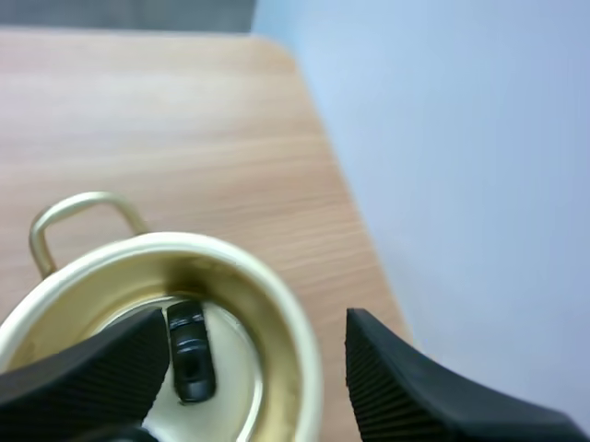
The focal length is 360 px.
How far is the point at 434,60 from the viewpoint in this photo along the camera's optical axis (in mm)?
227

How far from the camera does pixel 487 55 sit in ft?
0.633

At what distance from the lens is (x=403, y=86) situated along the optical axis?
258 millimetres

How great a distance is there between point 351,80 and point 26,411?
0.317m

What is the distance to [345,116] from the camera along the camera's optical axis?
338 millimetres

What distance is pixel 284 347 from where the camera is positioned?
0.212 metres

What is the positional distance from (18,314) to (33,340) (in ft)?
0.053

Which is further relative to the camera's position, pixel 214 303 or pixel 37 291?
pixel 214 303

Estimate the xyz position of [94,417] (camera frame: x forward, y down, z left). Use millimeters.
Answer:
(81, 44, 46)

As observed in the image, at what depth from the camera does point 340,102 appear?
1.116 feet

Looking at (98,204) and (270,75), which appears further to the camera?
(270,75)

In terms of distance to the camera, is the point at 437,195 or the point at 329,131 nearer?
the point at 437,195

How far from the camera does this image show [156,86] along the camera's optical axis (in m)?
0.340

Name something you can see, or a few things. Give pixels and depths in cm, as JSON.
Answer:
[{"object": "car", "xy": [191, 355], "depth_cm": 20.9}]

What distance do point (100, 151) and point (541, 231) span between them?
319 millimetres

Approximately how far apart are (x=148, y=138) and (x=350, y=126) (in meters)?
0.182

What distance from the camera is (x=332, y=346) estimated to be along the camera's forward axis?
28.2 cm

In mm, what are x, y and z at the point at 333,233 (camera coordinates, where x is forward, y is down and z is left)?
(326, 8, -33)
